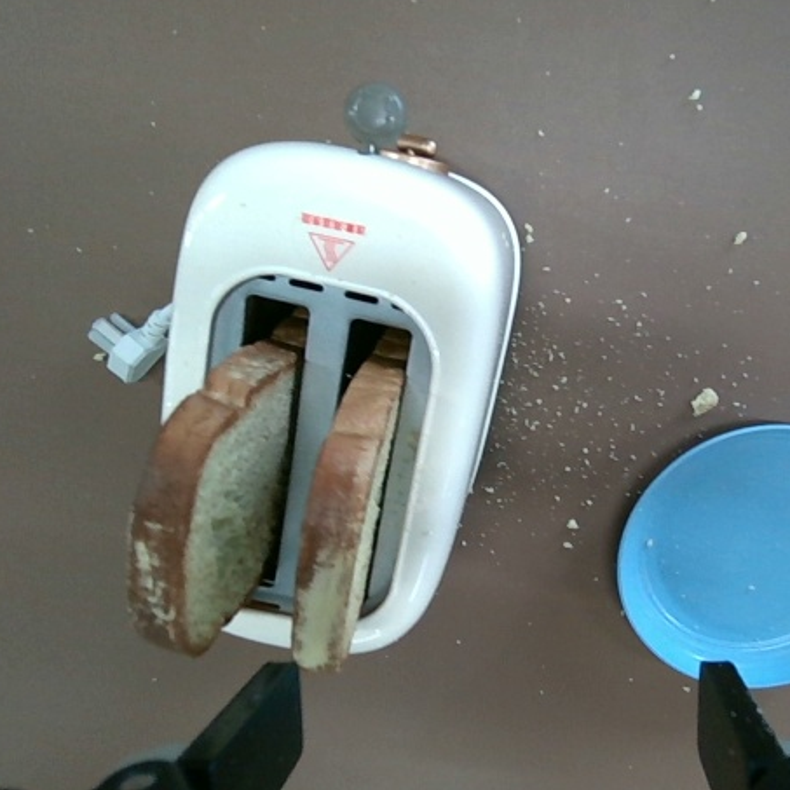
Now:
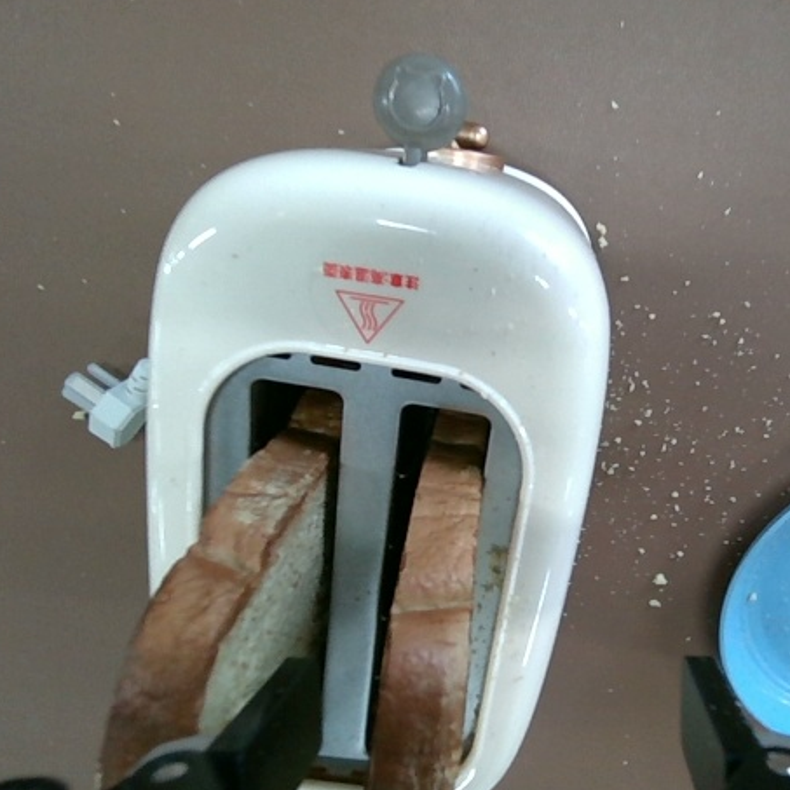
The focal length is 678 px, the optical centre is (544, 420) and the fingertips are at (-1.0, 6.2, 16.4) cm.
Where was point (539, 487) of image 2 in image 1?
[443, 381]
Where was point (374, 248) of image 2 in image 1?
[336, 205]
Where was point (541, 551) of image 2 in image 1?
[445, 429]
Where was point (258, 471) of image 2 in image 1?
[247, 354]
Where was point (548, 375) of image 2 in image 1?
[451, 299]
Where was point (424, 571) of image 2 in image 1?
[353, 413]
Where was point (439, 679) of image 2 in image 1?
[354, 466]
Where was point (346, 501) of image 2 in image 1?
[307, 388]
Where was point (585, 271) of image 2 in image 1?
[483, 231]
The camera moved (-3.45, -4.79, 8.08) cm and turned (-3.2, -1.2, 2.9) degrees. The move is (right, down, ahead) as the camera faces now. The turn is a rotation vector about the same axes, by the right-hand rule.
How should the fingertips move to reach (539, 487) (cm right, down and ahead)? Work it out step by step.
Match in image 1: (443, 381)
Lens distortion: small
Corrected for the turn = (443, 381) rotated by (3.2, 1.2, -2.9) degrees = (454, 348)
Disparity in y = 348 - 487 = -139 px
Pixels from centre = 348 - 420 = -72 px
Depth = (focal length * move down - pixels from centre * move ahead) / disparity = (678 * (-4.79) - (-72) * 8.08) / (-139) = (-3247.62 - (-581.76)) / (-139) = -2665.86 / (-139) = 19.2 cm
Right of the camera = (x - centre x) * depth / focal length = (539 - 544) * 19.2 / 678 = -0.1 cm
Down from the camera = (y - centre y) * depth / focal length = (487 - 420) * 19.2 / 678 = 1.9 cm
Offset = (right, down, depth) - fingertips = (-0.1, 1.9, 19.2) - (-1.0, 6.2, 16.4) = (0.9, -4.3, 2.8) cm
Would the fingertips close on that exact spot? no
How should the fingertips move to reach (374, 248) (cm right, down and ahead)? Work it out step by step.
Match in image 1: (336, 205)
Lens distortion: small
Corrected for the turn = (336, 205) rotated by (3.2, 1.2, -2.9) degrees = (336, 175)
Disparity in y = 175 - 248 = -73 px
Pixels from centre = 175 - 420 = -245 px
Depth = (focal length * move down - pixels from centre * move ahead) / disparity = (678 * (-4.79) - (-245) * 8.08) / (-73) = (-3247.62 - (-1979.6)) / (-73) = -1268.02 / (-73) = 17.4 cm
Right of the camera = (x - centre x) * depth / focal length = (374 - 544) * 17.4 / 678 = -4.4 cm
Down from the camera = (y - centre y) * depth / focal length = (248 - 420) * 17.4 / 678 = -4.4 cm
Offset = (right, down, depth) - fingertips = (-4.4, -4.4, 17.4) - (-1.0, 6.2, 16.4) = (-3.4, -10.6, 1.0) cm
Would the fingertips close on that exact spot? no
